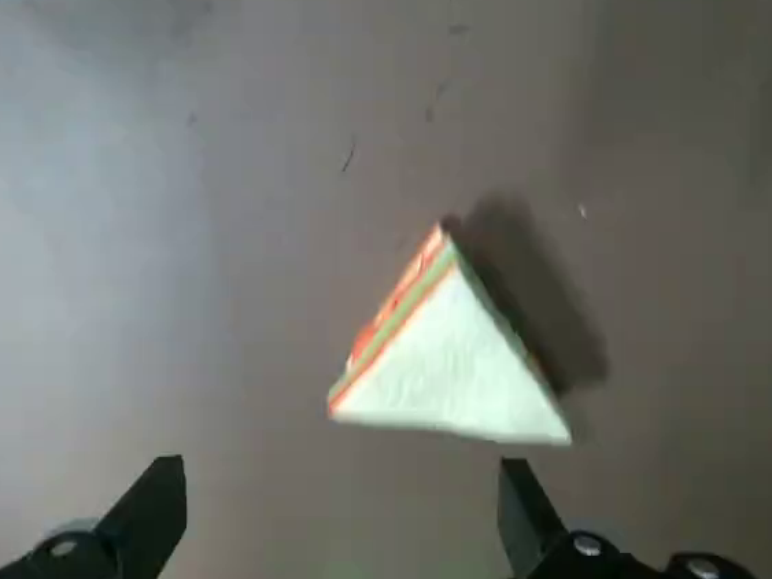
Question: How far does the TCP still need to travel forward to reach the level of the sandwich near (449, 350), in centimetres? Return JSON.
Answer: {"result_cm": 13.1}

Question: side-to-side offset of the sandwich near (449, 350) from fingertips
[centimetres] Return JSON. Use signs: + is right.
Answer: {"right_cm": 4.8}

